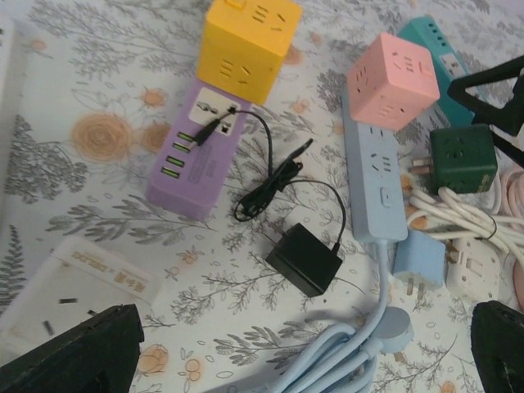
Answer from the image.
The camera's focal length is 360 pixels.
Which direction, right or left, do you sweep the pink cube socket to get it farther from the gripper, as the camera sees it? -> right
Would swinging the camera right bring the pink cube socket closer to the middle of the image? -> yes
